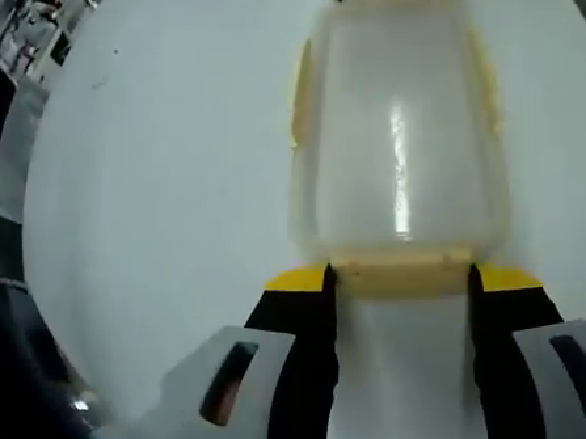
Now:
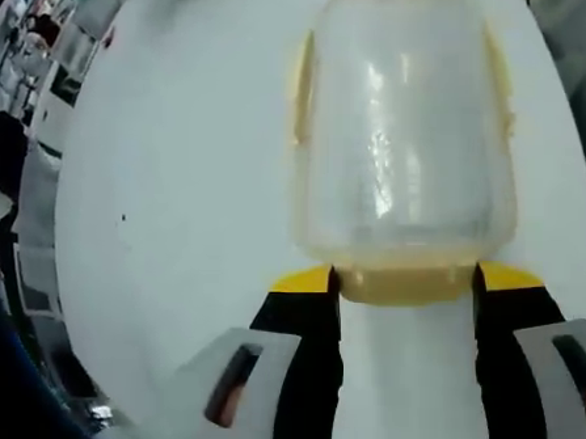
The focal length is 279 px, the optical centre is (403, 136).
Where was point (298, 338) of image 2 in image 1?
on the gripper
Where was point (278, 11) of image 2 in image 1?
out of view
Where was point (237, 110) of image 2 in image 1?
out of view
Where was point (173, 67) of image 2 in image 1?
out of view
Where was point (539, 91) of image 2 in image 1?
out of view
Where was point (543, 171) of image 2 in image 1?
out of view
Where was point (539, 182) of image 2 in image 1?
out of view
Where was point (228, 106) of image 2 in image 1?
out of view
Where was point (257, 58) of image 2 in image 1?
out of view
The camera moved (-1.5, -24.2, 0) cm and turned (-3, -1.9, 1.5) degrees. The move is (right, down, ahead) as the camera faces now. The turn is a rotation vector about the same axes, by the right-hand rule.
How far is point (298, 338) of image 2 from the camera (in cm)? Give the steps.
In image 1: it moves with the camera, so can't triangulate
Estimated depth ≈ 5.8 cm
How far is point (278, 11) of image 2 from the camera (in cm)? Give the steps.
In image 1: out of view, so can't triangulate
Estimated depth ≈ 32.7 cm
